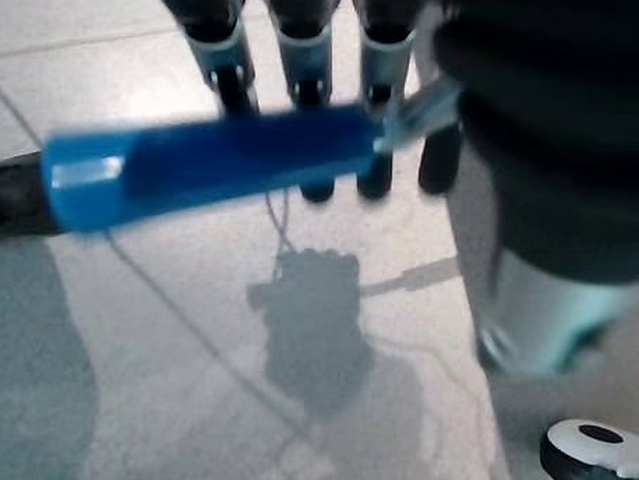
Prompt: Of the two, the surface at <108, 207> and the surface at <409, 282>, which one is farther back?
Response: surface at <409, 282>

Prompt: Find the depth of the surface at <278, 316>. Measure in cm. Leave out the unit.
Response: 44

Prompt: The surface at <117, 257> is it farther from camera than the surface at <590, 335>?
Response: Yes.

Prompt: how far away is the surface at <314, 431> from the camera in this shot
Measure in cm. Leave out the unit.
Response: 44

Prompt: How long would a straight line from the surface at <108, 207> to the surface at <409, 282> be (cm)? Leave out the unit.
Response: 39

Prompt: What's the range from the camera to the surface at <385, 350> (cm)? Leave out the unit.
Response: 46

